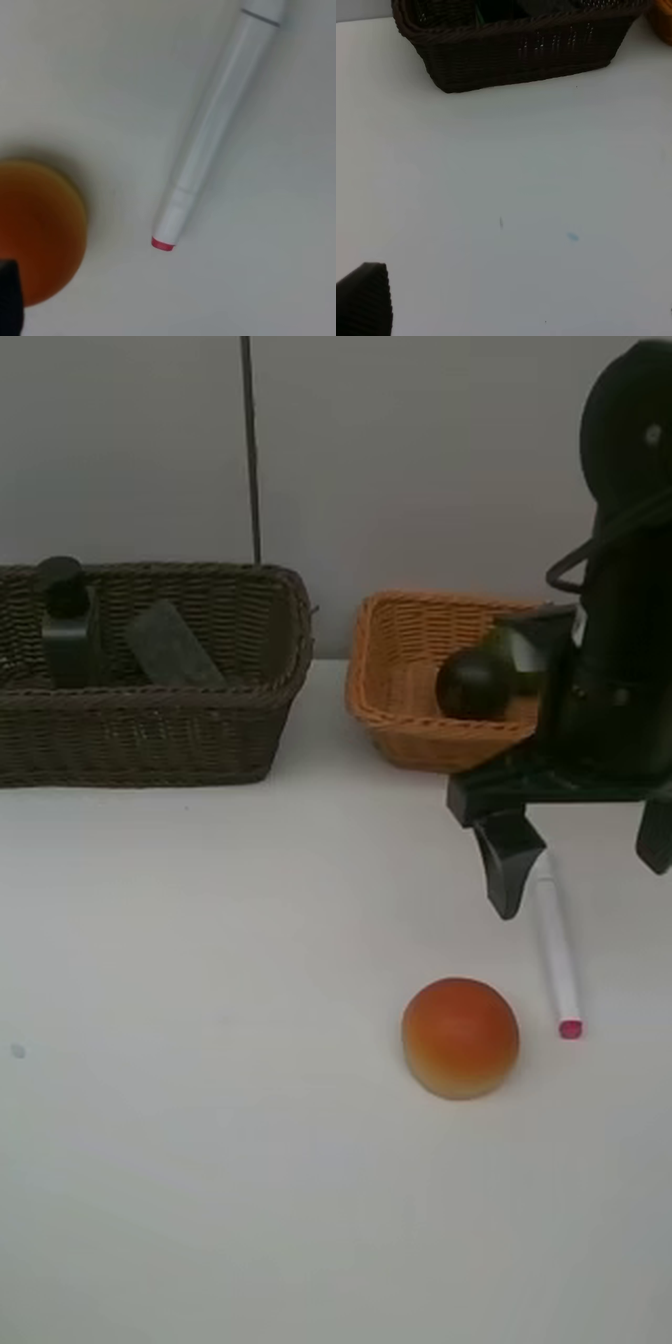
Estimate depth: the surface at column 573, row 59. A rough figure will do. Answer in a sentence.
Measured from the camera, the surface at column 573, row 59 is 544 mm away.
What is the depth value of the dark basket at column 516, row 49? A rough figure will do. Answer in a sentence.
Seen from the camera, the dark basket at column 516, row 49 lies at a depth of 504 mm.
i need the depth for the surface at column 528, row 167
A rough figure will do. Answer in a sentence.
From where the picture was taken, the surface at column 528, row 167 is about 476 mm away.
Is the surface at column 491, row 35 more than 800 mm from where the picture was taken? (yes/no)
no
